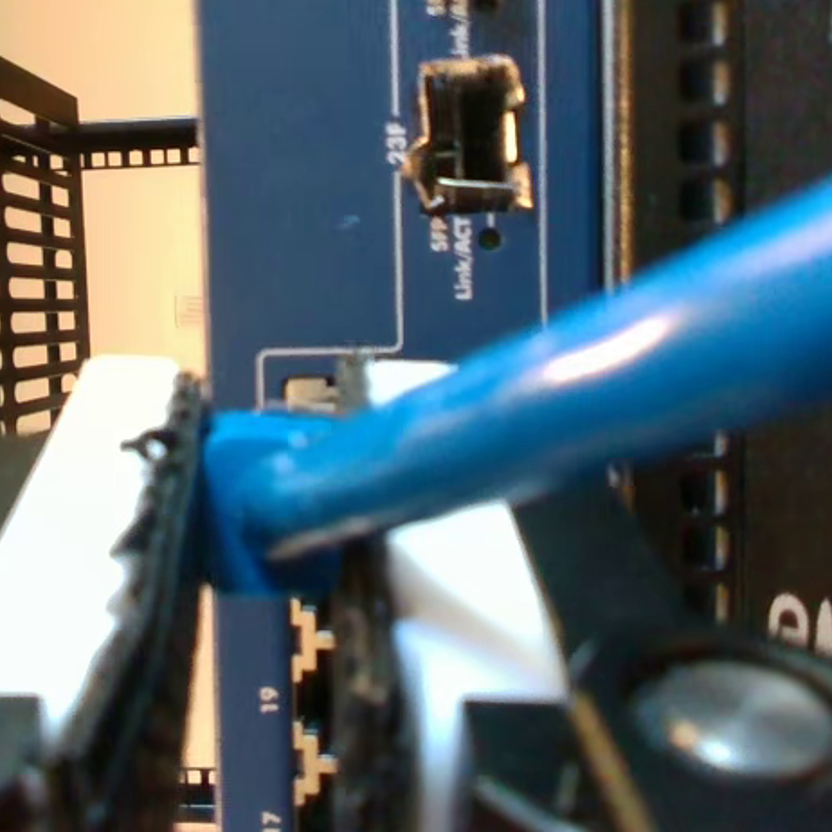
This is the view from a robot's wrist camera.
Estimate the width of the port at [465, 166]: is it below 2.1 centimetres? yep
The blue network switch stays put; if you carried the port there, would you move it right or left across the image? left
